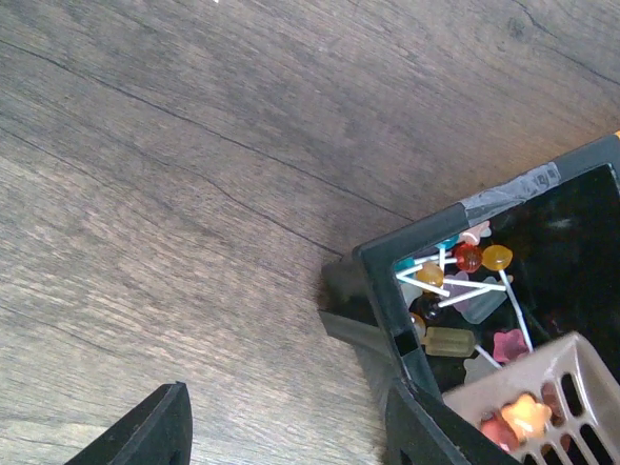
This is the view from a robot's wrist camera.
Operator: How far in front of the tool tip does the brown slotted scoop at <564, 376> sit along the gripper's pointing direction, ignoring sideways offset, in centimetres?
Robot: 7.3 cm
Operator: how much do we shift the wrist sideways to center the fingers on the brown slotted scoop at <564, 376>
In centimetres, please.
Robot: 12.5 cm right
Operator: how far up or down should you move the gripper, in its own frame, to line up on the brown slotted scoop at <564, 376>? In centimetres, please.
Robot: 5.6 cm down
